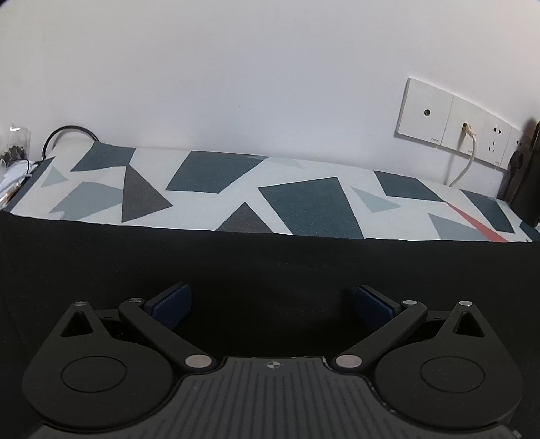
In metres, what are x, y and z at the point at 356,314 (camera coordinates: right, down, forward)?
(0.048, 0.053, 0.131)

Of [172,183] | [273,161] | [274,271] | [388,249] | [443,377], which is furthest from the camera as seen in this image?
[273,161]

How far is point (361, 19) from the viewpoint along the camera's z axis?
0.800ft

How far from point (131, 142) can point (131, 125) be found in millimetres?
29

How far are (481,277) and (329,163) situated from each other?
0.259 metres

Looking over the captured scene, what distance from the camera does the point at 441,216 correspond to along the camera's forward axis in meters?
0.279

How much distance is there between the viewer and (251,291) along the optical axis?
0.142 metres

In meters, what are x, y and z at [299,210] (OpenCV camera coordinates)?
(0.030, -0.009, 0.255)

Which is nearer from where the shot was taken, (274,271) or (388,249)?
(274,271)

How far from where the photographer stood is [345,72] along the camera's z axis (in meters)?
0.293

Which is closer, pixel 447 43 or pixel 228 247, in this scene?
pixel 228 247

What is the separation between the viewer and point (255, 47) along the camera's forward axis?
0.912 feet

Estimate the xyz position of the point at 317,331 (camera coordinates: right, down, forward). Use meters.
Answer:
(0.025, 0.059, 0.124)

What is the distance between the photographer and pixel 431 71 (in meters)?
0.273

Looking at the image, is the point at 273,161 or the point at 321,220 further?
the point at 273,161

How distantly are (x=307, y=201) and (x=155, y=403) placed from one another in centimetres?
24.7

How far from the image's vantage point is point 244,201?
0.257 m

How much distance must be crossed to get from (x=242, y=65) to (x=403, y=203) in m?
0.276

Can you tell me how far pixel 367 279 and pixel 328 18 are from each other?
314mm

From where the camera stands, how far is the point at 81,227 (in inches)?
6.31

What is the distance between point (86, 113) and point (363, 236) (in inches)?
17.84

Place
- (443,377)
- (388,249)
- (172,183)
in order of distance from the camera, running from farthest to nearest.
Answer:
(172,183)
(388,249)
(443,377)

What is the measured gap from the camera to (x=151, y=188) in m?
0.263
